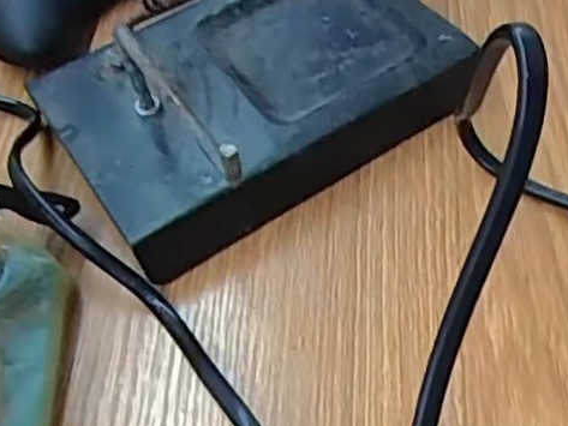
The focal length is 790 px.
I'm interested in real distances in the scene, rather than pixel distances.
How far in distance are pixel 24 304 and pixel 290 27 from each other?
12.9cm

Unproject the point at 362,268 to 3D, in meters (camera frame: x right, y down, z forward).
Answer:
(0.023, 0.017, 0.234)

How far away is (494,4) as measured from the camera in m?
0.295

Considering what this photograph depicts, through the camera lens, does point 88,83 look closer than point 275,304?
No

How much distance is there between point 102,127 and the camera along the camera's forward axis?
0.257 meters

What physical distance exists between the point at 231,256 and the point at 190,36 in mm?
82

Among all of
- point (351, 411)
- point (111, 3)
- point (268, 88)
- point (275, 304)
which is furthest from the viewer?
point (111, 3)

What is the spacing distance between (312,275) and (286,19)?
9.9 cm

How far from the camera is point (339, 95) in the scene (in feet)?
0.829

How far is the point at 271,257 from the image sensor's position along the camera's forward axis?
0.795 feet

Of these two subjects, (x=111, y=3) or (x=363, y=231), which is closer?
(x=363, y=231)

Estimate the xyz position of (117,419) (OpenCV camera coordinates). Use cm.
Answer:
(-4.5, 5.6, 21.7)

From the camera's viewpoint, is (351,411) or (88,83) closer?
(351,411)

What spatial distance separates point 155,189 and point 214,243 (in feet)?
0.077

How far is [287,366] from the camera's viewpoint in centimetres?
21.8

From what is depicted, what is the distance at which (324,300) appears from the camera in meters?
0.229

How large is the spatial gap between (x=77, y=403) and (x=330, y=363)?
7.1cm

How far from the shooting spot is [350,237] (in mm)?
242

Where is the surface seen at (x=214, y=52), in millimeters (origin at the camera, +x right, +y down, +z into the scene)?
(-23, -54, 273)

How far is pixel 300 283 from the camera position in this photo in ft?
0.767

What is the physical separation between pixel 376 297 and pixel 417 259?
0.057 feet

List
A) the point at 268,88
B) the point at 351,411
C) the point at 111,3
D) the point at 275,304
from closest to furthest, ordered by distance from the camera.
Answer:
the point at 351,411 < the point at 275,304 < the point at 268,88 < the point at 111,3

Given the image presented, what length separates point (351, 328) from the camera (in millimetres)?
223
